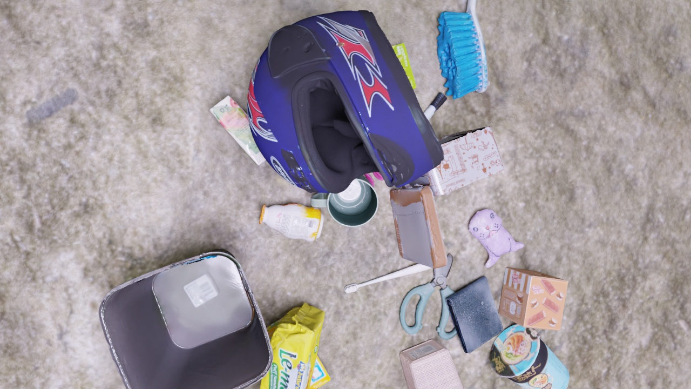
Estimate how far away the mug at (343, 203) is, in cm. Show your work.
Endpoints: (311, 206), (370, 183)
Physical size ≈ 11.0 cm
Apparent size = √((370 - 311)² + (206 - 183)²) = 63 px
Focal length ≈ 500 px
Distance = focal length · physical size / apparent size = 500 · 11.0 / 63 = 87.3 cm
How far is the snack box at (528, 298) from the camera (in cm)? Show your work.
Endpoints: (501, 294), (564, 304)
Physical size ≈ 12.2 cm
Apparent size = √((564 - 501)² + (304 - 294)²) = 64 px
Distance = focal length · physical size / apparent size = 500 · 12.2 / 64 = 95.3 cm
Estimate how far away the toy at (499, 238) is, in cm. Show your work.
Endpoints: (478, 210), (504, 254)
Physical size ≈ 9.7 cm
Apparent size = √((504 - 478)² + (254 - 210)²) = 51 px
Distance = focal length · physical size / apparent size = 500 · 9.7 / 51 = 95.1 cm
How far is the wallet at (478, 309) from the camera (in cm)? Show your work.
Endpoints: (465, 286), (484, 343)
Physical size ≈ 11.6 cm
Apparent size = √((484 - 465)² + (343 - 286)²) = 60 px
Distance = focal length · physical size / apparent size = 500 · 11.6 / 60 = 96.7 cm
